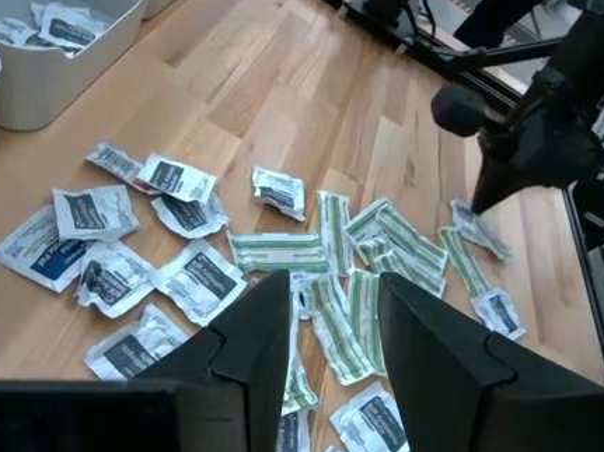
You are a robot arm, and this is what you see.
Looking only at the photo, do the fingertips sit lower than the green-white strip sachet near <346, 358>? No.
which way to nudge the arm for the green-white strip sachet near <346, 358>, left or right To grasp the green-white strip sachet near <346, 358>, the jaws have to slide right.
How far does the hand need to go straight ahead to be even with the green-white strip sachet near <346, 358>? Looking down the gripper's axis, the fingertips are behind the green-white strip sachet near <346, 358> by 7.3 in.
